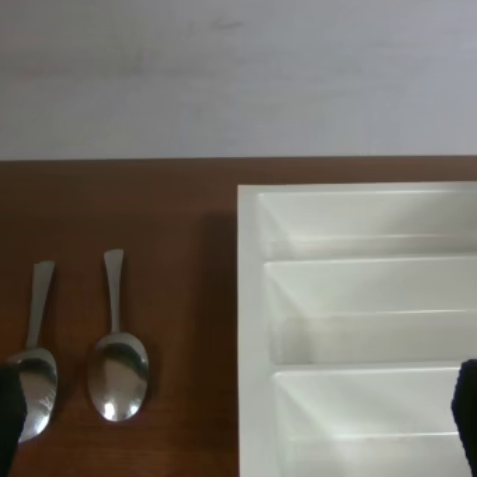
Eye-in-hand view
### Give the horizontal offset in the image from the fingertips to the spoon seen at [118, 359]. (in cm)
The lateral offset of the spoon seen at [118, 359] from the gripper fingertips is 8.3 cm left.

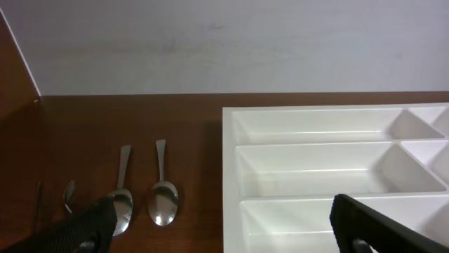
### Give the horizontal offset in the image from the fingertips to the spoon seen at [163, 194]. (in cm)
The lateral offset of the spoon seen at [163, 194] from the gripper fingertips is 8.3 cm left.

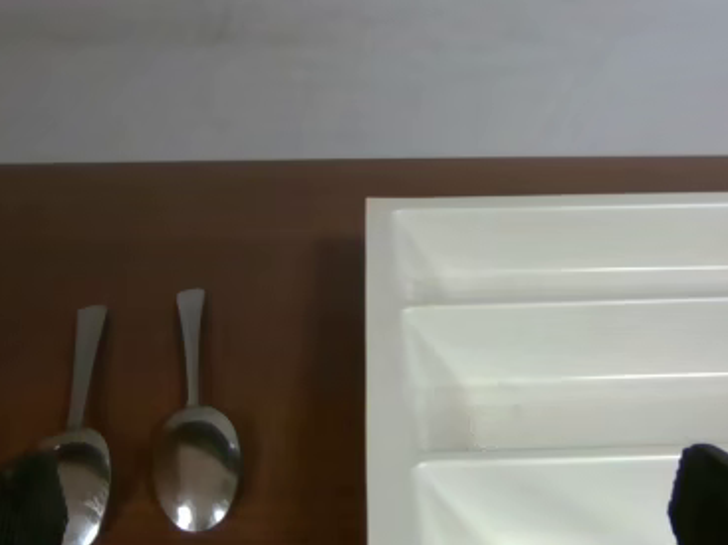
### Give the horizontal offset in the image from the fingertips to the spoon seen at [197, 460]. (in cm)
The lateral offset of the spoon seen at [197, 460] from the gripper fingertips is 8.1 cm left.

